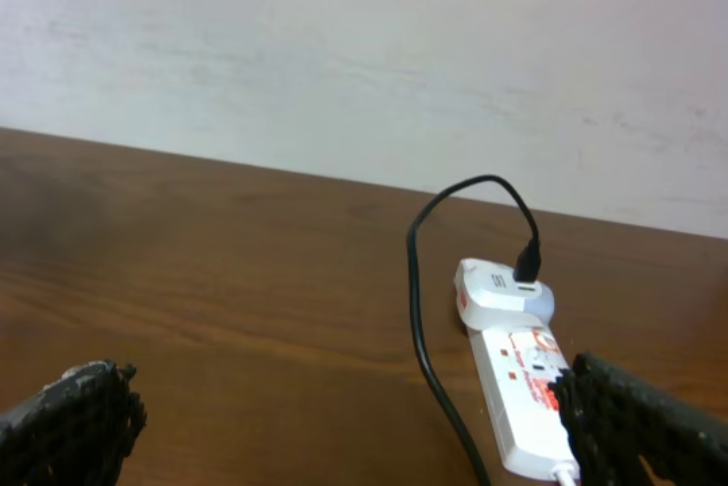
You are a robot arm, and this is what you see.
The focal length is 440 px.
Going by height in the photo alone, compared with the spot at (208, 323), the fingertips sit lower.
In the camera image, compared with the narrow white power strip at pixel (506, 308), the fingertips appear lower.
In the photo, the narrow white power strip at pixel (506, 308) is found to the right of the gripper.
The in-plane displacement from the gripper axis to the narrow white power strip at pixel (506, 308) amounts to 13.2 cm right and 11.8 cm down.
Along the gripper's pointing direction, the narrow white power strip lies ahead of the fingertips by 21.8 cm.
